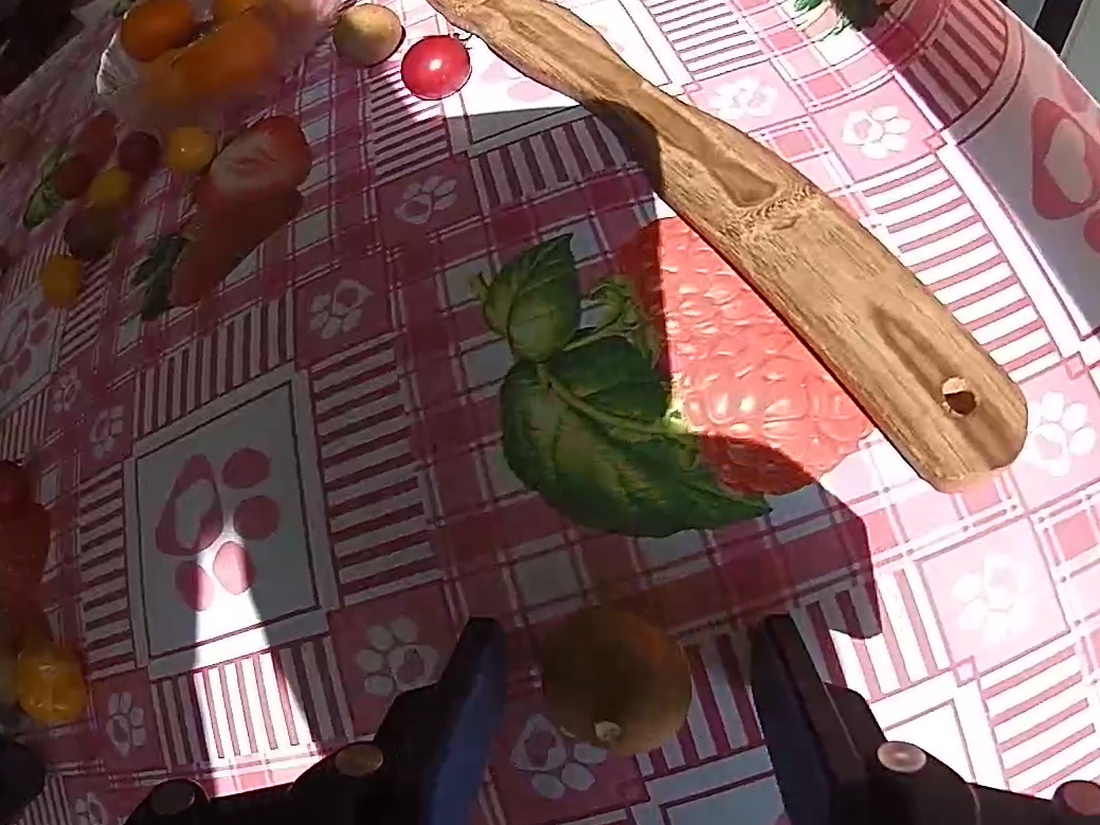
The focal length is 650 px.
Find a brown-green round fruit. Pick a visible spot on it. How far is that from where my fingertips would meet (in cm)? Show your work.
Where the fingertips would meet: pixel (631, 651), depth ~ 12.9 cm
Brown-green round fruit: pixel (616, 682), depth ~ 10.8 cm
Forward = object depth - fingertip depth = 10.8 - 12.9 = -2.1 cm
Right of the fingertips ~ -0.3 cm
Down from the fingertips ~ 0.0 cm
Straight-line distance = sqrt(forward**2 + right**2 + down**2) = sqrt((-2.1)**2 + (-0.3)**2 + 0.0**2) = 2.1 cm
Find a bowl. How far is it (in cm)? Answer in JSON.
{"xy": [216, 79], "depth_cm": 17.9}
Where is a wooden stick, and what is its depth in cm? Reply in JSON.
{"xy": [945, 405], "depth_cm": 12.6}
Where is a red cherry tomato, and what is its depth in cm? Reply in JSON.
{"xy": [439, 66], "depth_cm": 17.2}
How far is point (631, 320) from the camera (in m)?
0.150
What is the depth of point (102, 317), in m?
0.183
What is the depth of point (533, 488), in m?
0.141
